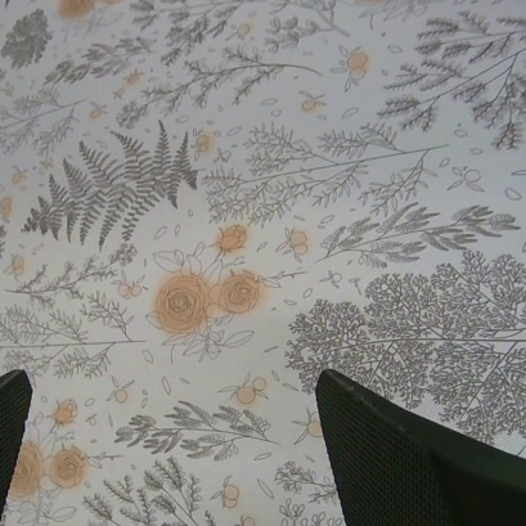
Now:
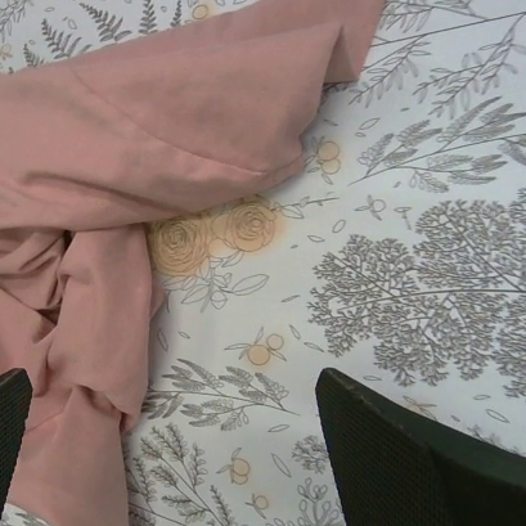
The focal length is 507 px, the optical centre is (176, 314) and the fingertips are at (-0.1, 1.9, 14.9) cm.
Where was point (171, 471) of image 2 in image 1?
[170, 499]
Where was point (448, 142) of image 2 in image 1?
[384, 232]
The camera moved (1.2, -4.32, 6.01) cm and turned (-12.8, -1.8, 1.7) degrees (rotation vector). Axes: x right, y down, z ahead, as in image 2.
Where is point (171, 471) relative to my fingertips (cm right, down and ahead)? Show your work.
Same point in image 1: (170, 499)
Lens distortion: small
Corrected for the turn = (170, 499) rotated by (12.8, 1.8, -1.7) degrees = (189, 378)
Disparity in y = 378 − 471 = -93 px
Pixels from centre = 378 − 314 = 64 px
Depth = (focal length × move down − pixels from centre × move ahead) ÷ disparity = (507 × (-4.32) − 64 × 6.01) ÷ (-93) = (-2190.24 − 384.64) ÷ (-93) = -2574.88 ÷ (-93) = 27.7 cm
Right of the camera = (x − centre x) × depth ÷ focal length = (171 − 176) × 27.7 ÷ 507 = -0.3 cm
Down from the camera = (y − centre y) × depth ÷ focal length = (471 − 314) × 27.7 ÷ 507 = 8.6 cm
Offset = (right, down, depth) − fingertips = (-0.3, 8.6, 27.7) − (-0.1, 1.9, 14.9) = (-0.2, 6.7, 12.8) cm
Would the fingertips close on that exact spot? no
